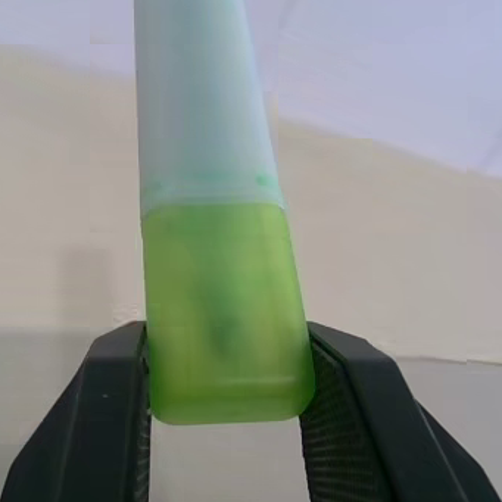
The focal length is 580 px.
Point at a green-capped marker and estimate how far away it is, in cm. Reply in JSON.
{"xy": [228, 333], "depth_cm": 9.1}
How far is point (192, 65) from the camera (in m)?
0.12
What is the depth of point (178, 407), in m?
0.09
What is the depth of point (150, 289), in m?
0.10
